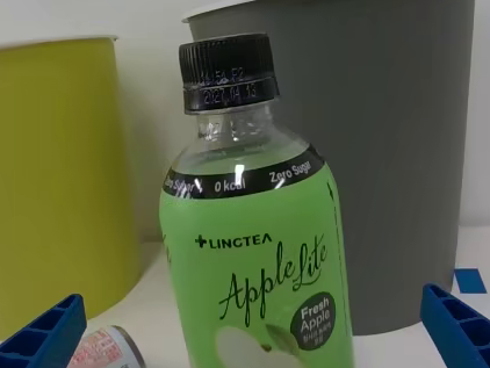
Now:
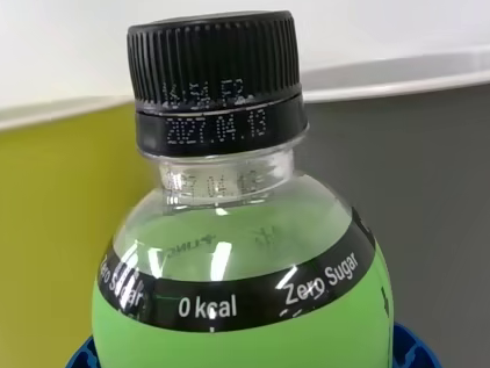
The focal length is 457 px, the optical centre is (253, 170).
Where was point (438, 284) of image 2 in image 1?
[381, 159]
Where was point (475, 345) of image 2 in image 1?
[414, 214]
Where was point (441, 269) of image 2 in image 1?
[382, 145]
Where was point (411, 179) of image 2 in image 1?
[354, 65]
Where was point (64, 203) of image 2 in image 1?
[54, 130]
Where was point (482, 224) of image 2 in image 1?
[412, 105]
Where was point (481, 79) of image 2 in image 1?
out of view
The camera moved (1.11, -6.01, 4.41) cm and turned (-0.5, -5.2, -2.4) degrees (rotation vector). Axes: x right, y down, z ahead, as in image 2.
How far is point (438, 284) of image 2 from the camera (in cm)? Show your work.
In image 1: (381, 159)
Lens distortion: small
With the camera's turn undone = (381, 159) rotated by (0.5, 5.2, 2.4) degrees = (427, 161)
Parallax in y = 161 - 284 = -123 px
Pixels from centre = 161 - 170 = -9 px
Depth = (focal length * move down - pixels from centre * move ahead) / parallax = (457 * (-6.01) - (-9) * 4.41) / (-123) = (-2746.57 - (-39.69)) / (-123) = -2706.88 / (-123) = 22.0 cm
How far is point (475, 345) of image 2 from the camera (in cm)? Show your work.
In image 1: (414, 214)
Lens distortion: small
With the camera's turn undone = (414, 214) rotated by (0.5, 5.2, 2.4) degrees = (460, 219)
Parallax in y = 219 - 345 = -126 px
Pixels from centre = 219 - 170 = 49 px
Depth = (focal length * move down - pixels from centre * move ahead) / parallax = (457 * (-6.01) - 49 * 4.41) / (-126) = (-2746.57 - 216.09) / (-126) = -2962.66 / (-126) = 23.5 cm
